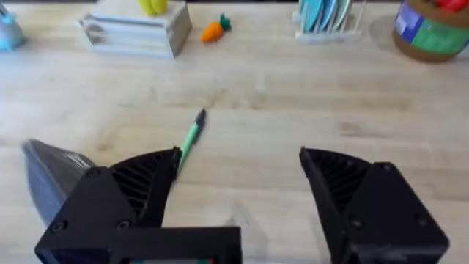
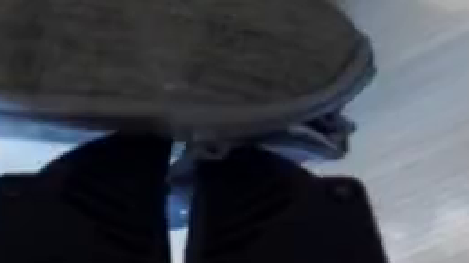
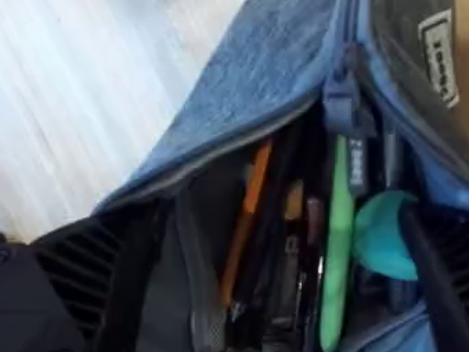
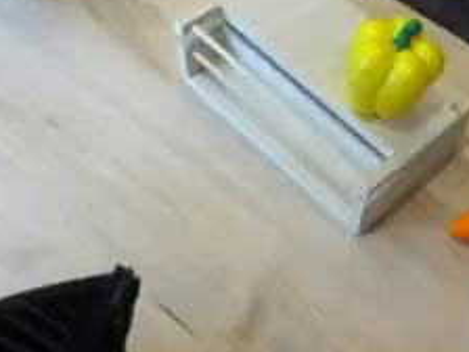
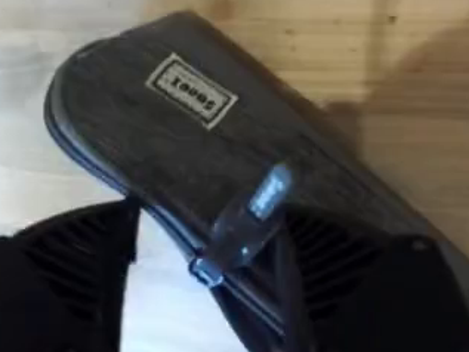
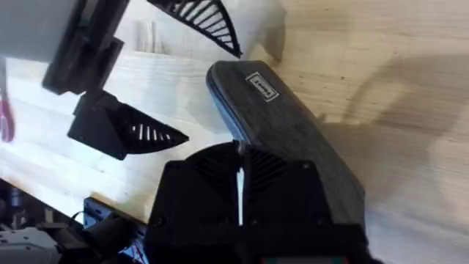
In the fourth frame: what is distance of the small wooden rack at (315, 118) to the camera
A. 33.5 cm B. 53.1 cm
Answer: B
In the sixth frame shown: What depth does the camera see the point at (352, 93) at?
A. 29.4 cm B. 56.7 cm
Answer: A
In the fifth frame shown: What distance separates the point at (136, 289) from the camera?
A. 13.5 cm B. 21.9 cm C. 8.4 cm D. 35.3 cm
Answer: D
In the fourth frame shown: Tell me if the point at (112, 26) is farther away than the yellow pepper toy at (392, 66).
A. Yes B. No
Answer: A
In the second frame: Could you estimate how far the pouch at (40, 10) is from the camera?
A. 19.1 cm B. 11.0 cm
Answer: A
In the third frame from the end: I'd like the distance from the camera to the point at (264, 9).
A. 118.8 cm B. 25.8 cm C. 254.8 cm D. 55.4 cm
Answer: D
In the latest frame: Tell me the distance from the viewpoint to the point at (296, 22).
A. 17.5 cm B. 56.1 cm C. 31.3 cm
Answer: C
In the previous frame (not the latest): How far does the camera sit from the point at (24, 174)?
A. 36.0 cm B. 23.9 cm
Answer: A
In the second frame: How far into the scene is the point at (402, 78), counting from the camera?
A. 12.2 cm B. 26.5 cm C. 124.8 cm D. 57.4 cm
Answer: B
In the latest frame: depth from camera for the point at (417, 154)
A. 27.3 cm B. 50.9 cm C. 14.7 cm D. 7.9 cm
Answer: A
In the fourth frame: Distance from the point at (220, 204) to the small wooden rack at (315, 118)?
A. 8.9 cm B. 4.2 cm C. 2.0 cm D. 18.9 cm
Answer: A
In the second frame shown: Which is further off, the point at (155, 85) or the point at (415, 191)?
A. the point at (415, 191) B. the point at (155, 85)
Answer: A
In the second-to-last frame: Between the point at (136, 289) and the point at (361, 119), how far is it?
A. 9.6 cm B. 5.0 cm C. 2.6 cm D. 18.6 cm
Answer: D
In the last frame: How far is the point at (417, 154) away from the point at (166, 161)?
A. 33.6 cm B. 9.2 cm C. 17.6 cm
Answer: A
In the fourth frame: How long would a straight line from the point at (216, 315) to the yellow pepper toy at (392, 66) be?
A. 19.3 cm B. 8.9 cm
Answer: A
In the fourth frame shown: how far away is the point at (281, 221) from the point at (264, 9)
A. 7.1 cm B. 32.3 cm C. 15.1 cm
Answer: C
